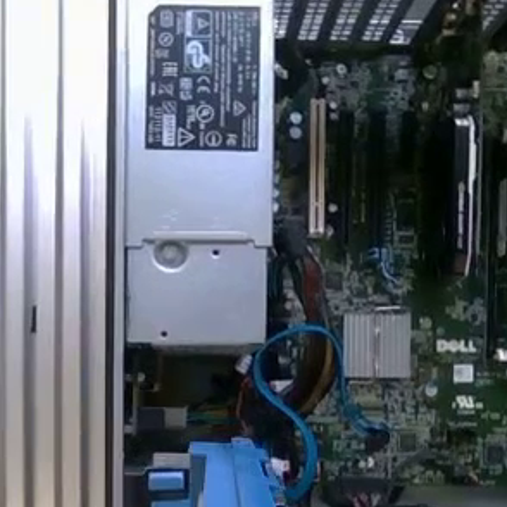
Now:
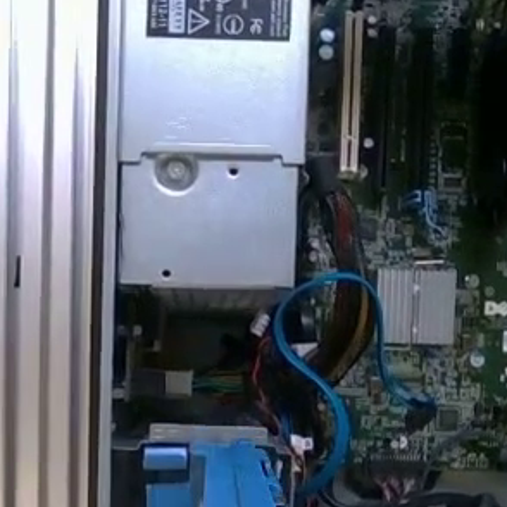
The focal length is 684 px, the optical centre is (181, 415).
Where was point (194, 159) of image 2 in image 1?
[184, 244]
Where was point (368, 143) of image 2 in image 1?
[332, 208]
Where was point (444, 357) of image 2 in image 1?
[403, 389]
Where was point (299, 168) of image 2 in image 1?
[267, 248]
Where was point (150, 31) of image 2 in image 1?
[148, 145]
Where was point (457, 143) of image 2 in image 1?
[409, 206]
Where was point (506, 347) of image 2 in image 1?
[456, 378]
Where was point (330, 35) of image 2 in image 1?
[298, 117]
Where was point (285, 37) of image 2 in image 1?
[254, 148]
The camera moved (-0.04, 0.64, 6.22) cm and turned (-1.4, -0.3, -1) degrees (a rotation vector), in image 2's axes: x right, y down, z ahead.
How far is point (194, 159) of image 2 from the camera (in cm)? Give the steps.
Match in image 1: (184, 244)
Lens distortion: small
Corrected for the turn = (184, 244) rotated by (1.4, 0.3, 1) degrees = (191, 226)
Parallax in y = 226 - 159 = 67 px
Pixels from centre = 226 - 415 = -189 px
Depth = (focal length * move down - pixels from centre * move ahead) / parallax = (684 * 0.64 - (-189) * 6.22) / 67 = (437.76 - (-1175.58)) / 67 = 1613.34 / 67 = 24.1 cm
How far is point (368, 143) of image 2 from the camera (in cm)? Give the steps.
Match in image 1: (332, 208)
Lens distortion: small
Corrected for the turn = (332, 208) rotated by (1.4, 0.3, 1) degrees = (341, 192)
Parallax in y = 192 - 143 = 49 px
Pixels from centre = 192 - 415 = -223 px
Depth = (focal length * move down - pixels from centre * move ahead) / parallax = (684 * 0.64 - (-223) * 6.22) / 49 = (437.76 - (-1387.06)) / 49 = 1824.82 / 49 = 37.2 cm
